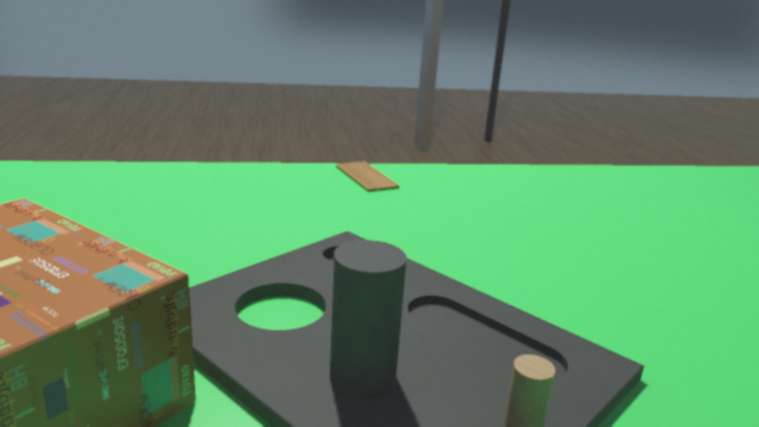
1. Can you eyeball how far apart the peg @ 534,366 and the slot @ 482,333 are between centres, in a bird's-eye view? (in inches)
2.6 inches
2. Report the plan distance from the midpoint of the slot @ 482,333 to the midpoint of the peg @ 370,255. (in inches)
2.9 inches
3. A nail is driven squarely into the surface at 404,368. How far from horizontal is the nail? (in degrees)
90°
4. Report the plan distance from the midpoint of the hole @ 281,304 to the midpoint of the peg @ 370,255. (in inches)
2.9 inches
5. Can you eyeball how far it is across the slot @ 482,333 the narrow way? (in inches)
1.2 inches
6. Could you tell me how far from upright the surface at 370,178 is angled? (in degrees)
90°
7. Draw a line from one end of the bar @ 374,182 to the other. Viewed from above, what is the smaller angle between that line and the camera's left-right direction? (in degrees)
63°
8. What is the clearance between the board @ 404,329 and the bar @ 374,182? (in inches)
3.9 inches
